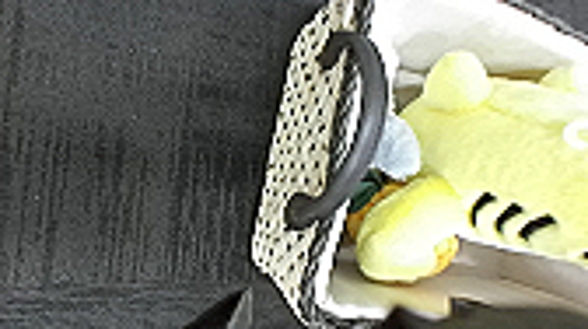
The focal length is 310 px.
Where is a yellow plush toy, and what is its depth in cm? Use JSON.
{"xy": [495, 152], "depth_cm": 22.7}
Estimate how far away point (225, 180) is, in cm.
36.0
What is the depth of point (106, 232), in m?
0.321
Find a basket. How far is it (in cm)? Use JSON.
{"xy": [302, 159], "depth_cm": 27.4}
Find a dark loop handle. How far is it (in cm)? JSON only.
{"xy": [372, 110], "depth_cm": 16.3}
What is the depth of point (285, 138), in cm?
33.5
